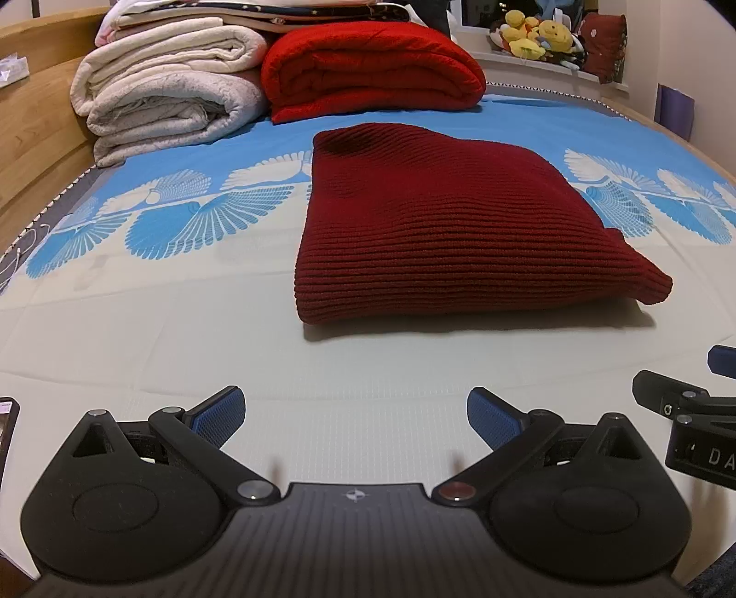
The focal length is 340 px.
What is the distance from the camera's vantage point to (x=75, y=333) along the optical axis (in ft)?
0.988

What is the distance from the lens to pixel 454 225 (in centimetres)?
24.1

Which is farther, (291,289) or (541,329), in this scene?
(291,289)

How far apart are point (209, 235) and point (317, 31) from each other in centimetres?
63.6

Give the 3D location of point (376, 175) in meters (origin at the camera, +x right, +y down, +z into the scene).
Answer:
(0.017, -0.130, 0.320)

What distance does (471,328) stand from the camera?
10.86 inches

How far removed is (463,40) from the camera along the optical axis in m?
1.580

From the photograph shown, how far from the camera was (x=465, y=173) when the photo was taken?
28.0 cm

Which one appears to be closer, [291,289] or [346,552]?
[346,552]

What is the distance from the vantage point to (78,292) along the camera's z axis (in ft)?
1.170

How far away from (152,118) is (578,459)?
1.057 meters

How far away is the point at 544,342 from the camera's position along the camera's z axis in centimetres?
25.8

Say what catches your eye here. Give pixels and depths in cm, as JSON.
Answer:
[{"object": "dark red ribbed knit sweater", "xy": [437, 226], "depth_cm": 24.4}, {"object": "bright red folded blanket", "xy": [372, 69], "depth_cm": 69.0}, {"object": "bed sheet", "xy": [183, 331], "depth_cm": 29.4}]

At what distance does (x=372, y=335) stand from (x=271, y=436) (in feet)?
0.373

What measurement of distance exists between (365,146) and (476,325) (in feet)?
0.723

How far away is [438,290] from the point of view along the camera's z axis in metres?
0.247

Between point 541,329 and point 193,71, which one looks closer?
point 541,329

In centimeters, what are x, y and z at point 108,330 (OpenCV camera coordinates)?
(-27.3, 2.6, 30.2)
